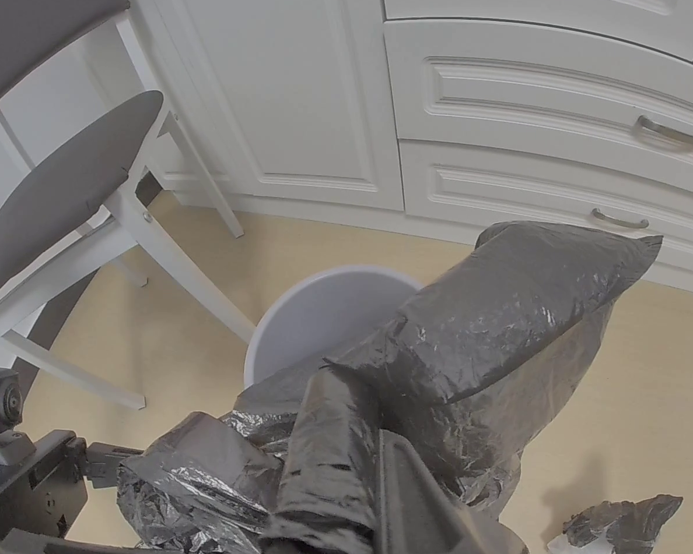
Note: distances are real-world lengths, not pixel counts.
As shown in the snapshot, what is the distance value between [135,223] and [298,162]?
0.386 meters

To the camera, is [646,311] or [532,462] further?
[646,311]

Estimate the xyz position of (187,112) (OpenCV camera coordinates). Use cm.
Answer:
(-35.5, -36.2, 57.7)

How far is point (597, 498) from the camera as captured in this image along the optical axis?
30.8 cm

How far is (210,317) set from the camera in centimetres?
67.5

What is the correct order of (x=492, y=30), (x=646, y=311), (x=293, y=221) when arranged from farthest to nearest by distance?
(x=293, y=221) → (x=646, y=311) → (x=492, y=30)

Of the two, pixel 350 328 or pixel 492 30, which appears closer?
pixel 492 30

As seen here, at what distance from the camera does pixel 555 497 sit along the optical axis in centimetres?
33.2

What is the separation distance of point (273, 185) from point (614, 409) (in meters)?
0.838

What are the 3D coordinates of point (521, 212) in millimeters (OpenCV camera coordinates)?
(318, -119, 493)

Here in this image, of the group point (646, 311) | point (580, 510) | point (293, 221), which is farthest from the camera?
point (293, 221)

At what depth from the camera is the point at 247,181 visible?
720 millimetres

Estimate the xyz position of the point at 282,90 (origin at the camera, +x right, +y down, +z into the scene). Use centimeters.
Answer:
(-11.3, -32.1, 46.8)

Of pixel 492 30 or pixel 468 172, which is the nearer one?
pixel 492 30

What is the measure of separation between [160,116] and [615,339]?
897 mm

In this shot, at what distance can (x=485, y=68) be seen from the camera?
1.044ft

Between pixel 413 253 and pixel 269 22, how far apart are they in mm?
513

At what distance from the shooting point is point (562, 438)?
1.243ft

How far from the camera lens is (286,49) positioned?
400 millimetres

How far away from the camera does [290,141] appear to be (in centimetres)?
56.7

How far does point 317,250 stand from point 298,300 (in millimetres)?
362

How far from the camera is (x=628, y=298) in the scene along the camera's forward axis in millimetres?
472
